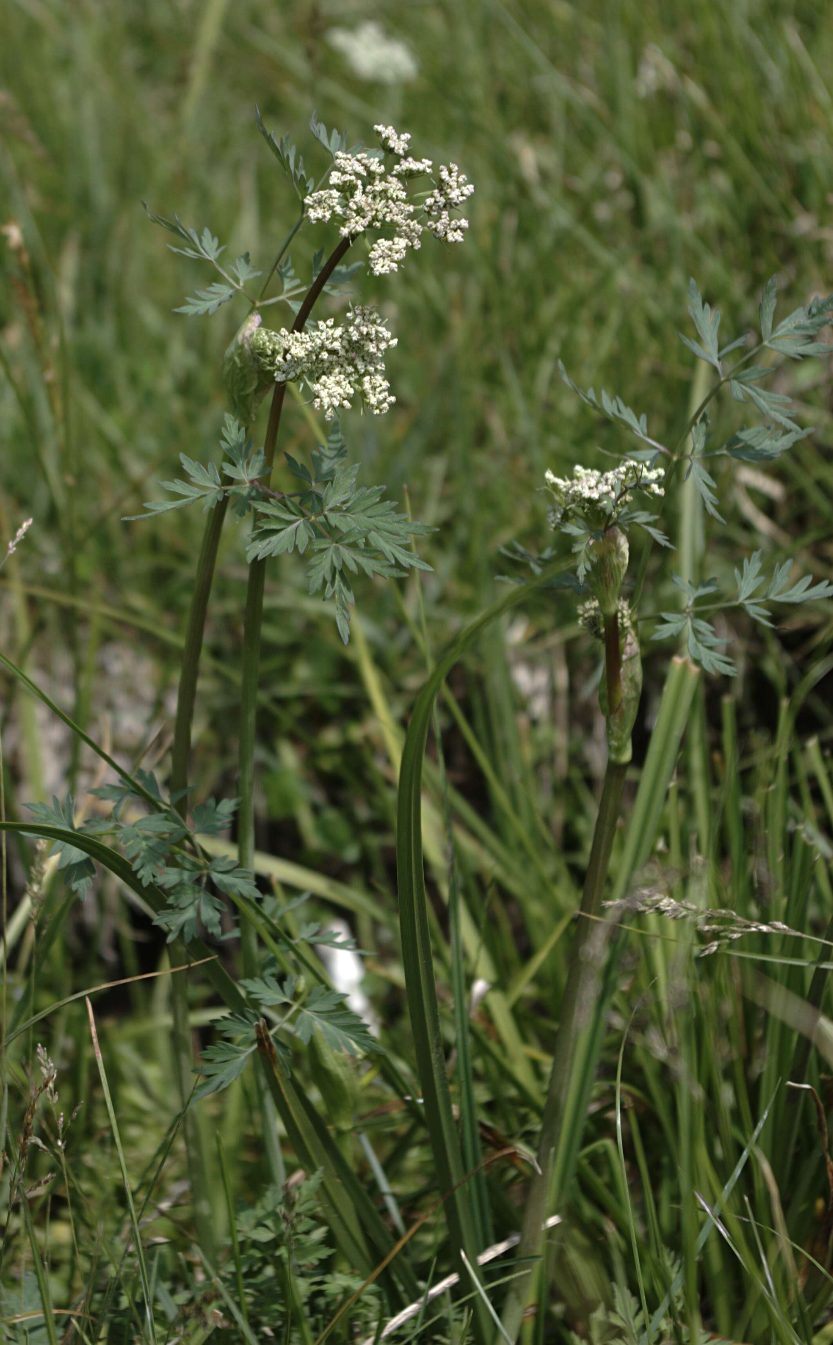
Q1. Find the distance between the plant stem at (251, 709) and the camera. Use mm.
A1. 474

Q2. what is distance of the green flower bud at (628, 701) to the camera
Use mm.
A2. 449

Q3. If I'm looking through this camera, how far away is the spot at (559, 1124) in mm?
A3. 490

